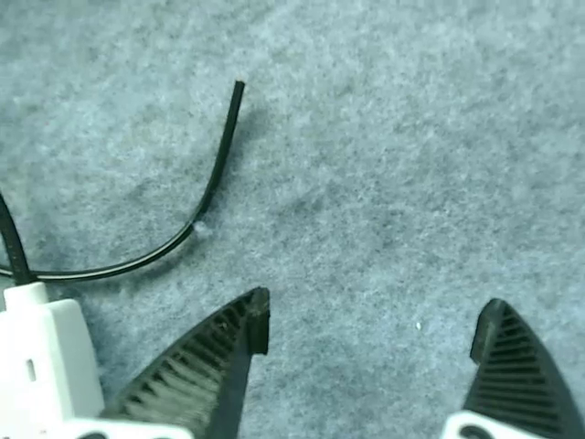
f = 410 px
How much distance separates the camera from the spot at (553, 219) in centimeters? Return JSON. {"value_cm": 13.2}
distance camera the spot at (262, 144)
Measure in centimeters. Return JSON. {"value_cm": 14.1}
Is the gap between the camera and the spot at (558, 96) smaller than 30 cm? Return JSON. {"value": true}
